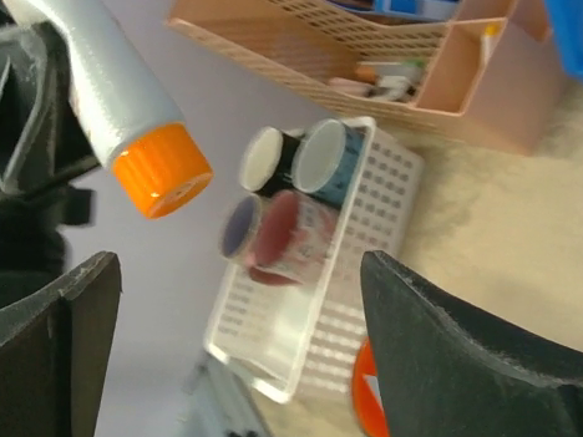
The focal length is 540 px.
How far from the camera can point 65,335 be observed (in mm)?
100

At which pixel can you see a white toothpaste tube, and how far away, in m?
[82,47], 0.161 m

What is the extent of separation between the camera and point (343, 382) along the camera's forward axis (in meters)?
0.544

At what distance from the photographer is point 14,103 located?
0.202 meters

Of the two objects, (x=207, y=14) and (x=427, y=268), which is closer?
(x=427, y=268)

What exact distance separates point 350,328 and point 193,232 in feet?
1.056

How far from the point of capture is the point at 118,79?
16.0 cm

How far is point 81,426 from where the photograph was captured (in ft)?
0.366

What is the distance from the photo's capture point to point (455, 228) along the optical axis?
1.722ft

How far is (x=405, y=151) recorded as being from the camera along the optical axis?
56.9 cm

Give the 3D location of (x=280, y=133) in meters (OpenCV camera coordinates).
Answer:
(-0.014, -0.100, 0.636)

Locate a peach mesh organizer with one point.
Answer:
[391, 31]

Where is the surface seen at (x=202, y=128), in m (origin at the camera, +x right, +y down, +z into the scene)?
(-0.124, -0.124, 0.737)

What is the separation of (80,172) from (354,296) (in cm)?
35.4

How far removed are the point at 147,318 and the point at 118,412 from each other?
166mm

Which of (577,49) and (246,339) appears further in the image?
(246,339)

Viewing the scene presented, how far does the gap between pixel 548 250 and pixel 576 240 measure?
0.86 inches

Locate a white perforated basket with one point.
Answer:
(356,248)

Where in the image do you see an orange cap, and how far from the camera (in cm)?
(162, 171), 15.8 cm

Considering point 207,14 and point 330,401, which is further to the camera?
point 207,14

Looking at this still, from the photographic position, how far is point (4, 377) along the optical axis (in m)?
0.075
